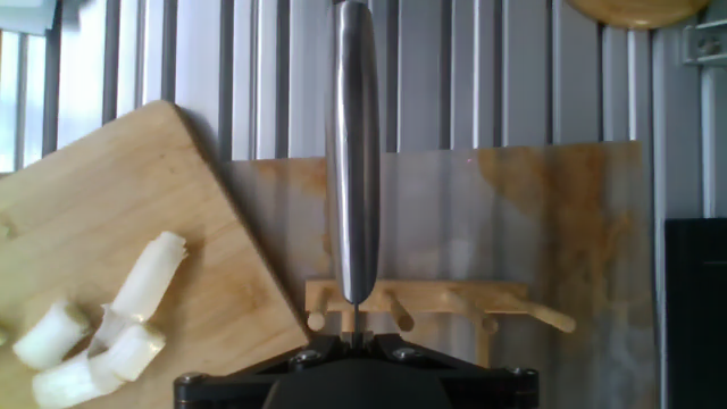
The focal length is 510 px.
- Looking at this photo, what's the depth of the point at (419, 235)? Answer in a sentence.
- The z-distance from the camera to the point at (419, 235) is 37.3 cm.
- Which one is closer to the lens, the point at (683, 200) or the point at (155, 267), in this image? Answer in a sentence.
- The point at (683, 200) and the point at (155, 267) differ in depth, and the closer of them is the point at (155, 267).
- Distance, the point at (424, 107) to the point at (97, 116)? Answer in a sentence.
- The straight-line distance between the point at (424, 107) and the point at (97, 116) is 23.2 cm.
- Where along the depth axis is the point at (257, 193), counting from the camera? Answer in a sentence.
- The range from the camera to the point at (257, 193) is 36.5 cm.
